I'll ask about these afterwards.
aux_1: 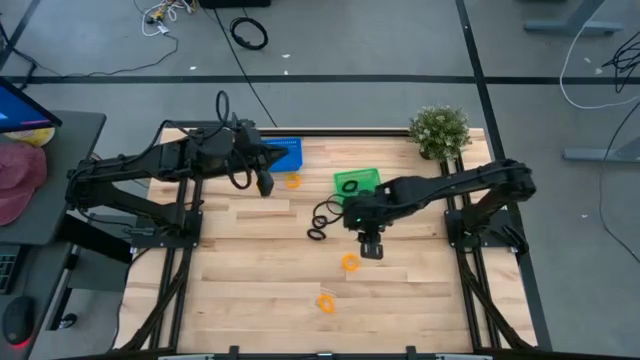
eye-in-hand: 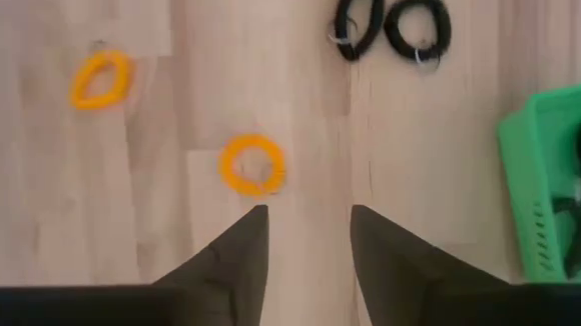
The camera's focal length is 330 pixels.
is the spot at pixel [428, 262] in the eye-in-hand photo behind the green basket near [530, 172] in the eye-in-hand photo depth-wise nope
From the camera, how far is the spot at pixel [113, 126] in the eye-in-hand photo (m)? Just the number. 0.269
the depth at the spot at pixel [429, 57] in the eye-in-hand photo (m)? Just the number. 0.244
